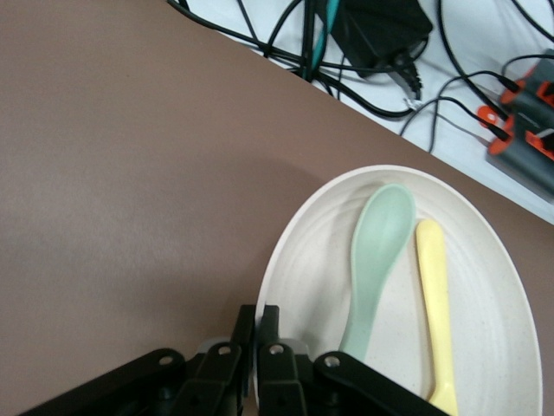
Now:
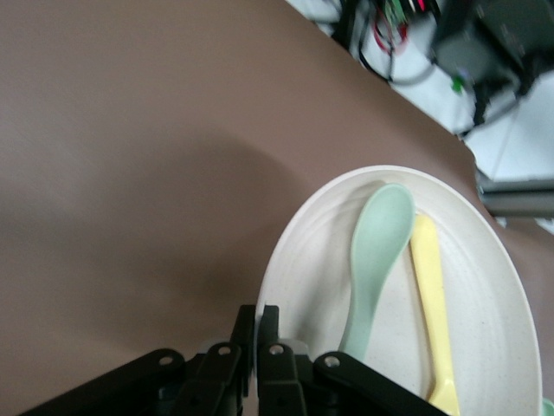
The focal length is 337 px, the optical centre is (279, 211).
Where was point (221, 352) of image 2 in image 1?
on the gripper
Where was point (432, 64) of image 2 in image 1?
out of view
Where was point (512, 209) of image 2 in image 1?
out of view
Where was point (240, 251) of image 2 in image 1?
out of view
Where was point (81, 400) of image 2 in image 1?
on the gripper
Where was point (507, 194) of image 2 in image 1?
out of view
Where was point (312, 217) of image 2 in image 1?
moved
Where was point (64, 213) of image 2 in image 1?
out of view
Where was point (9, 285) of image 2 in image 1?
out of view
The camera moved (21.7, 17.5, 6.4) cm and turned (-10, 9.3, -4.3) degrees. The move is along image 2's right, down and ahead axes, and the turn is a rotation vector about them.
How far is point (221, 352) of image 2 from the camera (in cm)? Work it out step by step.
In image 1: it moves with the camera, so can't triangulate
Depth by eye ≈ 11.7 cm
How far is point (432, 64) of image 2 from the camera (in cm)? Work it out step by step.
In image 1: out of view, so can't triangulate
Depth by eye ≈ 41.7 cm
